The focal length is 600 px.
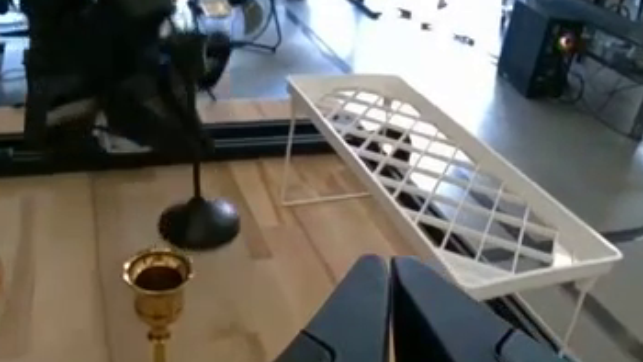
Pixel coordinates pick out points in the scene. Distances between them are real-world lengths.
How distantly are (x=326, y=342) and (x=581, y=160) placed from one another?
121.32 inches

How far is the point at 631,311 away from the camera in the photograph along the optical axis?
6.307 ft

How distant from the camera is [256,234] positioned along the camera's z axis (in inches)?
25.28

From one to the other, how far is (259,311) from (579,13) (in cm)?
334.3

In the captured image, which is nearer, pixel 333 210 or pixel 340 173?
pixel 333 210

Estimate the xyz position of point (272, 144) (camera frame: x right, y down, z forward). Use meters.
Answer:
(-0.063, -0.048, 0.790)

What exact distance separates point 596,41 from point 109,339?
3.593 metres

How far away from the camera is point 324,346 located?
7.0 cm

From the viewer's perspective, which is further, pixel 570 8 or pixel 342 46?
pixel 342 46

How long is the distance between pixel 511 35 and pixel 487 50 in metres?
0.571

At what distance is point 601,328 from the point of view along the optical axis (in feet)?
6.048

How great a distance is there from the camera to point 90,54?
449 mm

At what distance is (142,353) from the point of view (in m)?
0.485

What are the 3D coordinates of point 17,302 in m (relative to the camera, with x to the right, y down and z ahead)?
(-0.260, 0.104, 0.519)

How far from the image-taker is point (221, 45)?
0.527 m

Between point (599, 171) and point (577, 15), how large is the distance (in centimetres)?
103.0

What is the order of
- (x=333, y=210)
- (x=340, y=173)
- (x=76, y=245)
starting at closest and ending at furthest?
(x=76, y=245), (x=333, y=210), (x=340, y=173)

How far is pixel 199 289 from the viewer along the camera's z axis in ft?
1.829

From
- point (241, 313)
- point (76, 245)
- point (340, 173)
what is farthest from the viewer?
point (340, 173)

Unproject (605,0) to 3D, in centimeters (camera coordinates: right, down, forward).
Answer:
(170.7, -108.1, 350.5)

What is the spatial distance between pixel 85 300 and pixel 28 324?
0.049 m

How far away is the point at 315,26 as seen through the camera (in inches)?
166.14

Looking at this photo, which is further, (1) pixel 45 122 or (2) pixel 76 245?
(2) pixel 76 245
